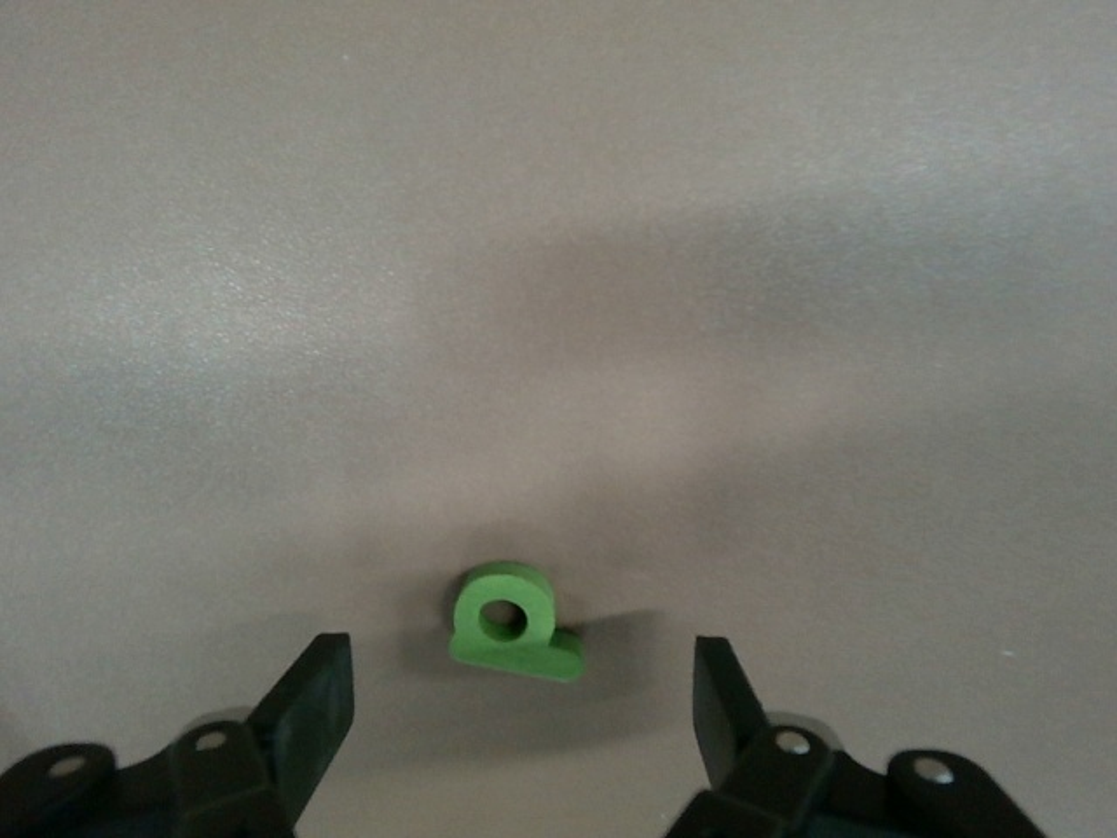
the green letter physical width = 3.1 cm
